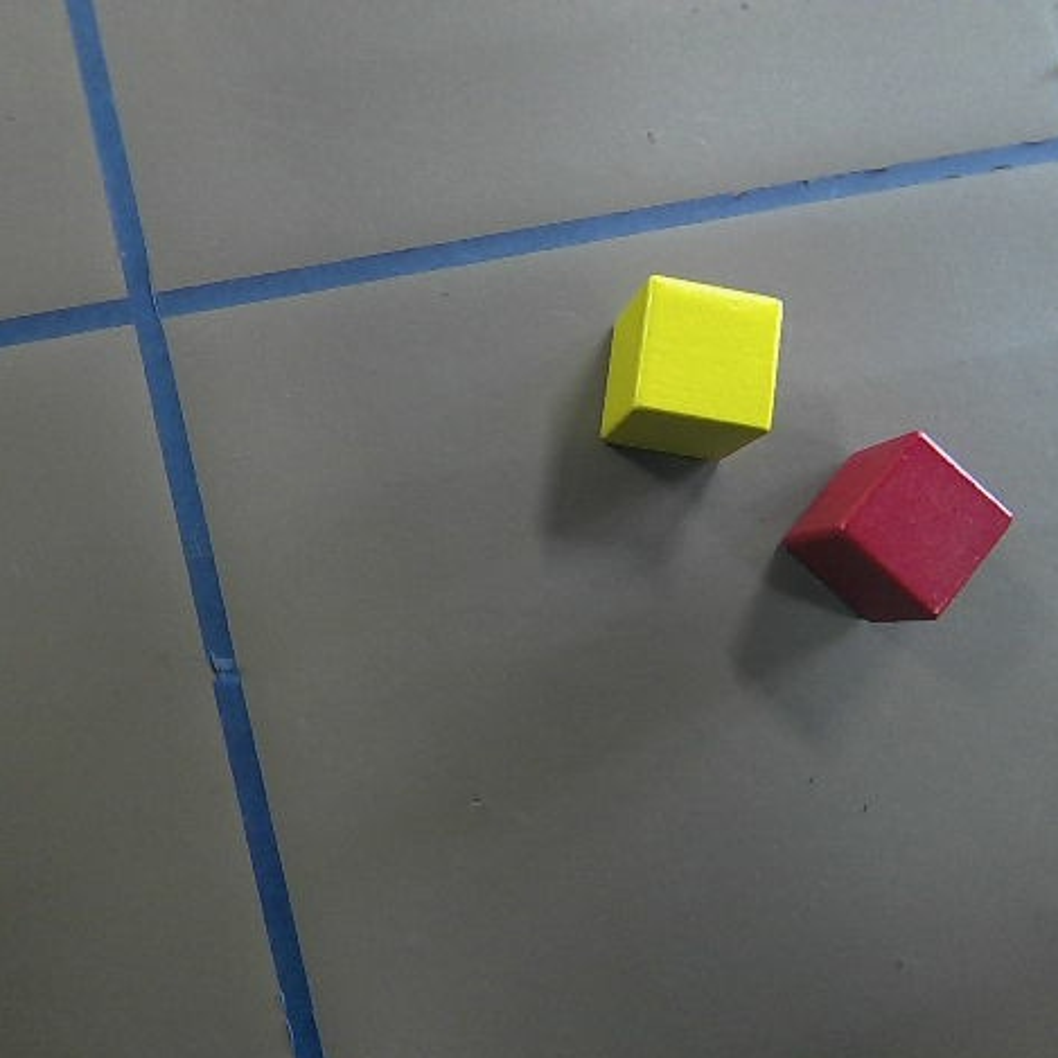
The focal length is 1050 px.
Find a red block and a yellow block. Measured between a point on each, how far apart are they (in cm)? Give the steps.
Red block: pixel (901, 524), depth: about 36.6 cm
Yellow block: pixel (695, 348), depth: about 36.2 cm
Difference across the image: about 9.4 cm
Depth difference = 36.6 - 36.2 = 0.4 cm
Straight-line distance = sqrt(difference across the image^2 + depth difference^2) = sqrt(9.4^2 + 0.4^2) = 9.4 cm
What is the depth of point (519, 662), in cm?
39.1
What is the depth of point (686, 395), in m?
0.36
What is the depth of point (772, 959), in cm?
39.4
